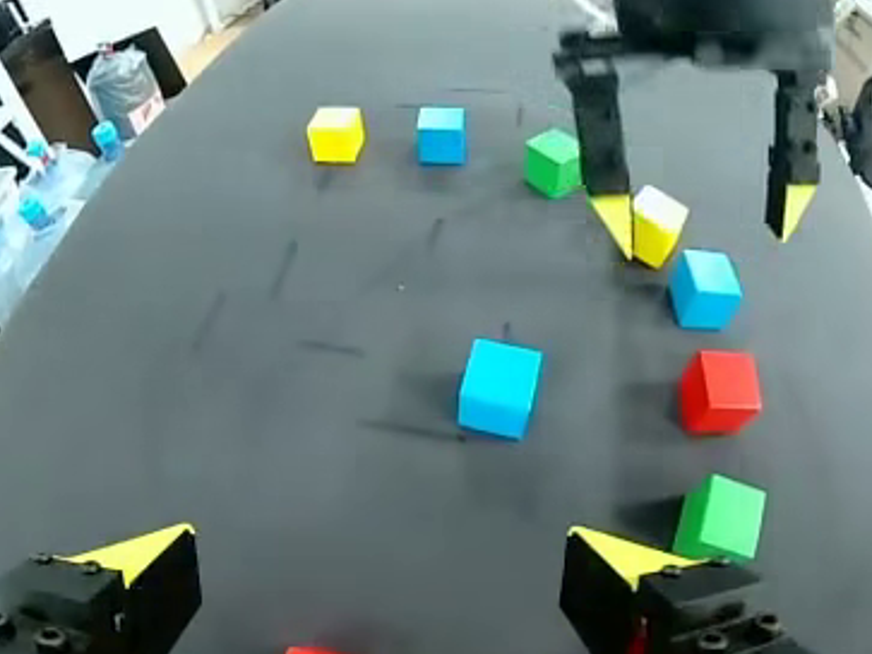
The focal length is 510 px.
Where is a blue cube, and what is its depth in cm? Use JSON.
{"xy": [503, 373], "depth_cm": 20.7}
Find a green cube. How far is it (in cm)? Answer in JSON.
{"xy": [556, 147], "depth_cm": 28.4}
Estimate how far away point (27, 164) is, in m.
1.289
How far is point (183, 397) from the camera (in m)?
0.255
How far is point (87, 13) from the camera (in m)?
1.679
